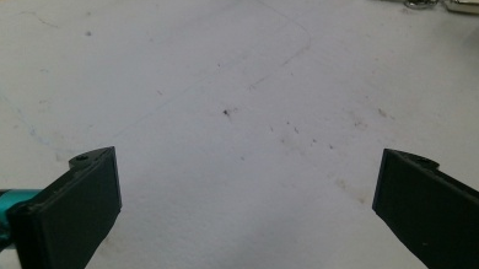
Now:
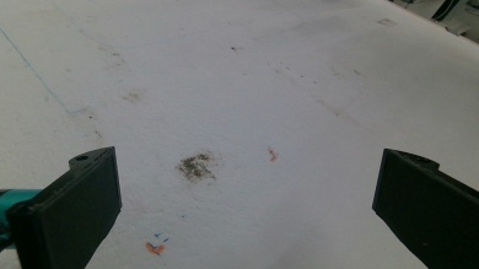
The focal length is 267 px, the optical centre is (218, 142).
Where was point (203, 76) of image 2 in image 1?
[190, 177]
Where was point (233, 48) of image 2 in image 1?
[226, 112]
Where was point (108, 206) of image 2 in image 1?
on the gripper
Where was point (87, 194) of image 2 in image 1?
on the gripper
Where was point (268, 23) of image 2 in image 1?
[267, 50]
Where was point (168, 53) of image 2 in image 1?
[144, 144]
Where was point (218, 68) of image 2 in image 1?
[208, 154]
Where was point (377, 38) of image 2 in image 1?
[403, 40]
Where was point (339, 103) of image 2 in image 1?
[365, 178]
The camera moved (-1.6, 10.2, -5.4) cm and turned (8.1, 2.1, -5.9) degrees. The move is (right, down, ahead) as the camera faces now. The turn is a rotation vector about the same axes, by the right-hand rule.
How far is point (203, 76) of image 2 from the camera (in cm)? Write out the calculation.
In image 1: (190, 177)
Lens distortion: small
Corrected for the turn = (190, 177) rotated by (-8.1, -2.1, 5.9) degrees = (174, 213)
Parallax in y = 213 − 76 = 137 px
Pixels from centre = 213 − 142 = 71 px
Depth = (focal length × move down − pixels from centre × move ahead) / parallax = (267 × 10.2 − 71 × (-5.4)) / 137 = (2723.4 − (-383.4)) / 137 = 3106.8 / 137 = 22.7 cm
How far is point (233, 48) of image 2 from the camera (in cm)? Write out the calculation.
In image 1: (226, 112)
Lens distortion: small
Corrected for the turn = (226, 112) rotated by (-8.1, -2.1, 5.9) degrees = (217, 150)
Parallax in y = 150 − 48 = 102 px
Pixels from centre = 150 − 142 = 8 px
Depth = (focal length × move down − pixels from centre × move ahead) / parallax = (267 × 10.2 − 8 × (-5.4)) / 102 = (2723.4 − (-43.2)) / 102 = 2766.6 / 102 = 27.1 cm
